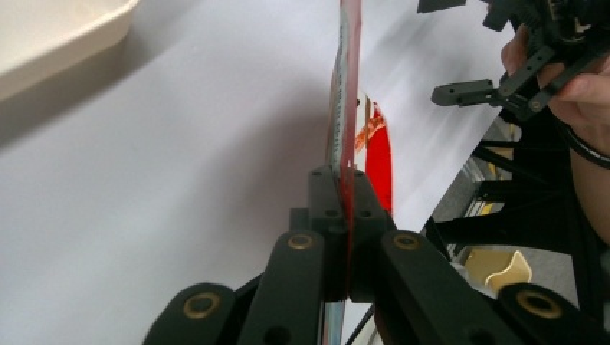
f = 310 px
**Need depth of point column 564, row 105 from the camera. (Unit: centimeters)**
28.2 centimeters

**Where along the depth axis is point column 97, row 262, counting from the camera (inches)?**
6.8 inches

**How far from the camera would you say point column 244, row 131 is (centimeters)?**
22.0 centimeters

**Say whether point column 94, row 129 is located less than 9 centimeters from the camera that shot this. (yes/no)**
no

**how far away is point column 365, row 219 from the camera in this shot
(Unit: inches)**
3.2 inches

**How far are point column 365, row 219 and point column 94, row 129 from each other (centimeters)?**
16.9 centimeters

